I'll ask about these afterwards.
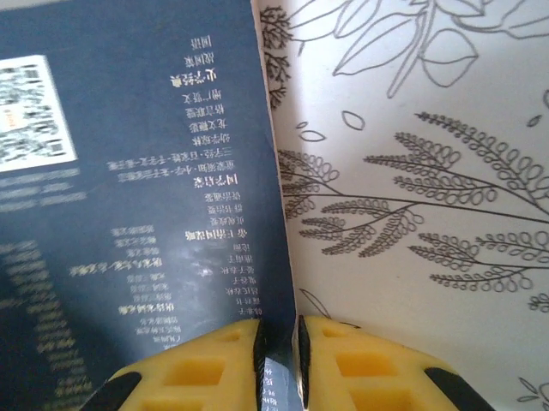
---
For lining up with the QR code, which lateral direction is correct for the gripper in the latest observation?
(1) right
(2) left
2
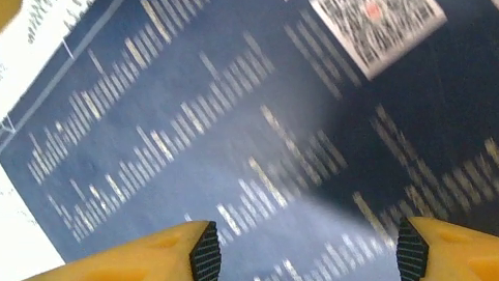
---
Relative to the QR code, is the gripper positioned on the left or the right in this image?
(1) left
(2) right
1
